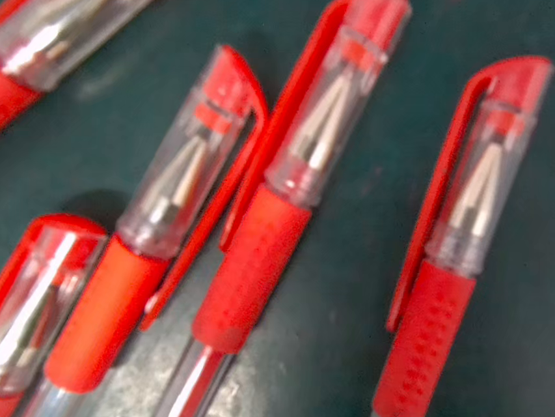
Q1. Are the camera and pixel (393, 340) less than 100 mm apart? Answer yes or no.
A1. yes

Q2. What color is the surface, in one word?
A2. Green

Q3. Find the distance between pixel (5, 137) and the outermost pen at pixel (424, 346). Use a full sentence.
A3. Measured point to point, pixel (5, 137) and the outermost pen at pixel (424, 346) are 88 mm apart.

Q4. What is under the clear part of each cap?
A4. a metallic pen tip

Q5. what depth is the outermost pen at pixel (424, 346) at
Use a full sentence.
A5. The scene depth at the outermost pen at pixel (424, 346) is 78 mm.

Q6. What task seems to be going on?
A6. Picking up or sorting red pens.

